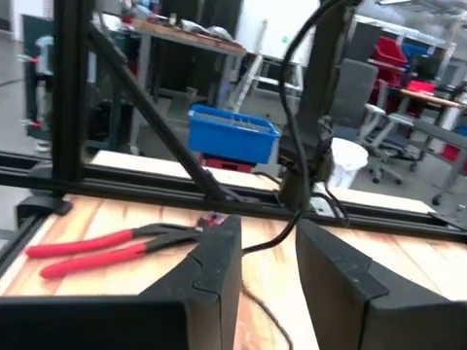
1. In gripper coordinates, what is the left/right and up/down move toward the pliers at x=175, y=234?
It's 9.6cm to the left and 15.8cm down in the gripper's frame.
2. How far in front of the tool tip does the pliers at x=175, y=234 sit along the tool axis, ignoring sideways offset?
Around 25.9cm forward.
